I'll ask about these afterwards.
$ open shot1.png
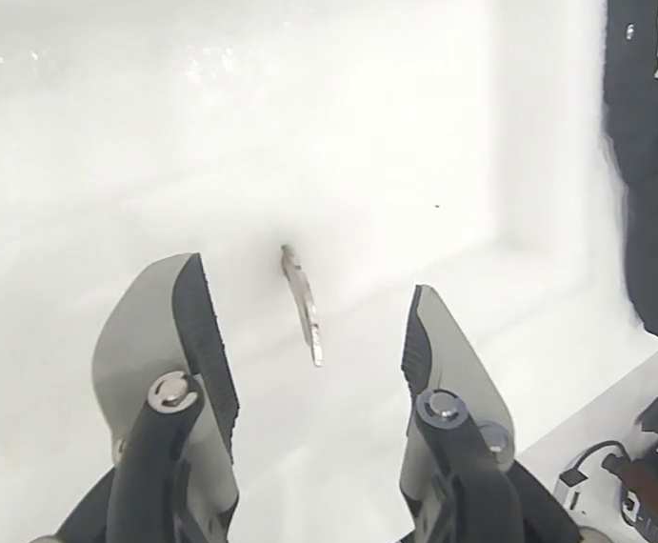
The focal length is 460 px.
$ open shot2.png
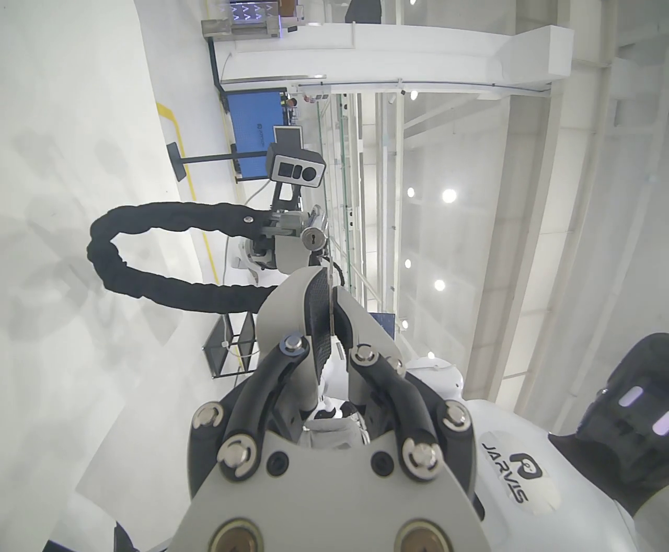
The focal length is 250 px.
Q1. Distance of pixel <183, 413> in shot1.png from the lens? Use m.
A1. Pixel <183, 413> in shot1.png has a depth from the camera of 0.082 m.

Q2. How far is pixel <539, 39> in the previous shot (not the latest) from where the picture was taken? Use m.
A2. The distance between the lens and pixel <539, 39> in the previous shot (not the latest) is 0.203 m.

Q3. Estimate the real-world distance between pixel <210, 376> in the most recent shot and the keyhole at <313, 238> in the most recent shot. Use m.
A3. From pixel <210, 376> in the most recent shot to the keyhole at <313, 238> in the most recent shot it is 2.514 m.

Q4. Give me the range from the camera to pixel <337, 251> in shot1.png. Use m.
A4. The distance from the camera to pixel <337, 251> in shot1.png is 0.173 m.

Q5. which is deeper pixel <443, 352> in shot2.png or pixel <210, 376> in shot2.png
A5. Between pixel <443, 352> in shot2.png and pixel <210, 376> in shot2.png, the more distant from the lens is pixel <443, 352> in shot2.png.

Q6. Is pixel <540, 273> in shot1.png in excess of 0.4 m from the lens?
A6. no

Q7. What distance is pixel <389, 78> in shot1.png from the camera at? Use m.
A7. Pixel <389, 78> in shot1.png lies at roughly 0.162 m from the camera.

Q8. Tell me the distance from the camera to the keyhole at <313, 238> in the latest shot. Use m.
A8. The keyhole at <313, 238> in the latest shot appears at a camera distance of 0.200 m.

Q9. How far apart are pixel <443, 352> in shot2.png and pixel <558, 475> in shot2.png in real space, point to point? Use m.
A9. Pixel <558, 475> in shot2.png lies at a distance from pixel <443, 352> in shot2.png of about 5.539 m.

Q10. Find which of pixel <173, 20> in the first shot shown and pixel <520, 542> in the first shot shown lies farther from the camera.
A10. Of pixel <173, 20> in the first shot shown and pixel <520, 542> in the first shot shown, the more distant from the viewpoint is pixel <173, 20> in the first shot shown.

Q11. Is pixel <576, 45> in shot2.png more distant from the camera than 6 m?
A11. no

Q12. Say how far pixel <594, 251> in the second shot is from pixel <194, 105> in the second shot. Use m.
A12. distance from pixel <594, 251> in the second shot to pixel <194, 105> in the second shot is roughly 5.671 m

